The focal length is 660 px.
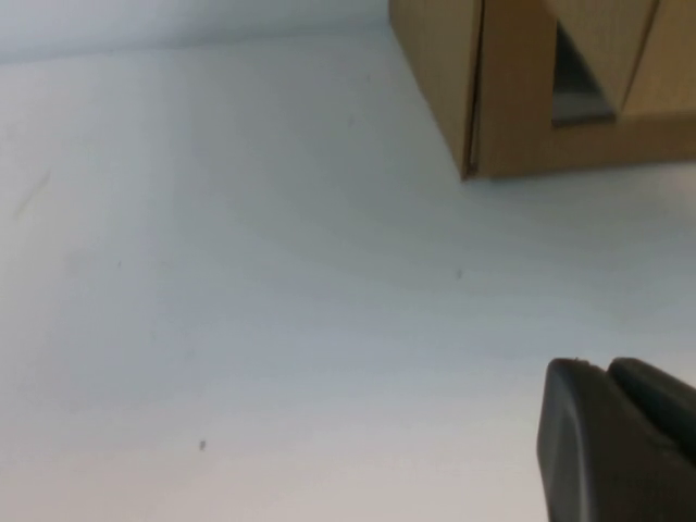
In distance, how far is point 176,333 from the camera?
0.354 metres

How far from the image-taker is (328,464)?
0.280 meters

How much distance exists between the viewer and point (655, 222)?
1.308 ft

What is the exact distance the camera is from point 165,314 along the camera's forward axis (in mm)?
367

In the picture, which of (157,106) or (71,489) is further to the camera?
(157,106)

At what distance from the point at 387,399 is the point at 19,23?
0.627 m

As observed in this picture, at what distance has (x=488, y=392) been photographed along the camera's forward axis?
0.999 ft

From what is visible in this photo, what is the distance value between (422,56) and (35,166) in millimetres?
324

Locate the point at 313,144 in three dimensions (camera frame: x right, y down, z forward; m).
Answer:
(-0.029, -0.097, 0.518)

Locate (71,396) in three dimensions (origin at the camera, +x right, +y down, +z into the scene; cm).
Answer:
(-13.5, 6.3, 32.4)

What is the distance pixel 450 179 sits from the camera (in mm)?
457

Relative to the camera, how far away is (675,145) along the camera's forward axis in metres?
0.445

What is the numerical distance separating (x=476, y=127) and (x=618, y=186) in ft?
0.324

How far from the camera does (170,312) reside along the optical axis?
368mm

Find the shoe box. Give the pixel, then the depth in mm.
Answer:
(511,98), 414 mm

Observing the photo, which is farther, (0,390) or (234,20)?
(234,20)

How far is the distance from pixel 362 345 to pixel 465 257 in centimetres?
9.2

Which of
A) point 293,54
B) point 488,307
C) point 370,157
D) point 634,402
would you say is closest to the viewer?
point 634,402
